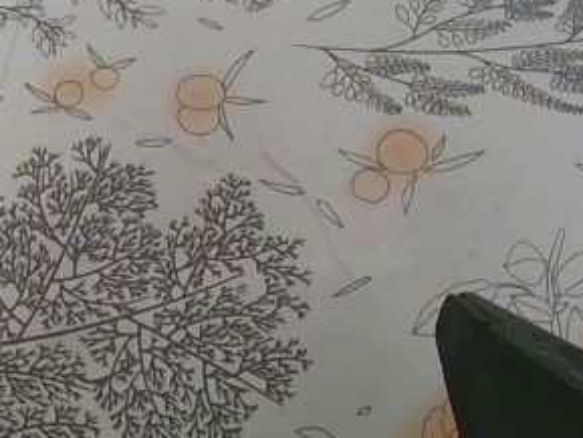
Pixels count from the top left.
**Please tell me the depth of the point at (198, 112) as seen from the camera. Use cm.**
I'd estimate 18.0 centimetres.

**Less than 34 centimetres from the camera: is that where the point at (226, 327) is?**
yes

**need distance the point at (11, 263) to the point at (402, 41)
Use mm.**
~103 millimetres

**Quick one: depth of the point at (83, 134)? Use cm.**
Roughly 17.5 centimetres.

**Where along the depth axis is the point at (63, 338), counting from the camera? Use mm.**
Estimated at 164 millimetres.

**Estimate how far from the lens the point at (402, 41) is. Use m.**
Close to 0.190 metres.

